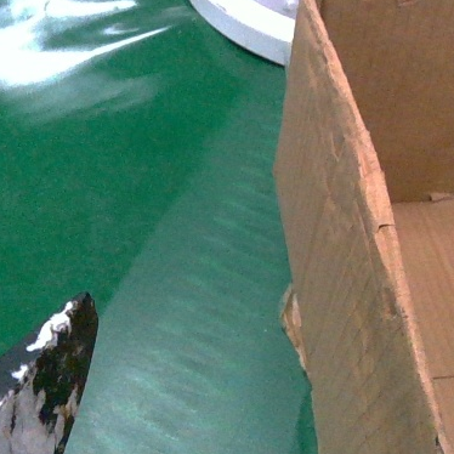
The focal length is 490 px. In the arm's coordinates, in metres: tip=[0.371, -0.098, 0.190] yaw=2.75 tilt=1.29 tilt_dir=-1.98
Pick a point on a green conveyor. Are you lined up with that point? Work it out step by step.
Green conveyor: pixel (43, 199)
Going straight down, the gripper lands: below the picture
Gap right in the picture: about -0.185 m
Gap up in the picture: about 0.233 m
Picture right, in the arm's axes = (cos(yaw), sin(yaw)) = (cos(2.75), sin(2.75)) = (-0.924, 0.382)
Picture up, in the arm's axes = (-sin(yaw), cos(yaw)) = (-0.382, -0.924)
Move = gap right * picture right + gap up * picture up = -0.185 * (-0.924, 0.382) + 0.233 * (-0.382, -0.924) = (0.082, -0.286) m
New position = tip + move = (0.371, -0.098) + (0.082, -0.286) = (0.453, -0.384) m
Distance to move = sqrt(0.082^2 + (-0.286)^2) = 0.298 m
Lined up (within 0.02 m)? 0.298 >= 0.02, so no
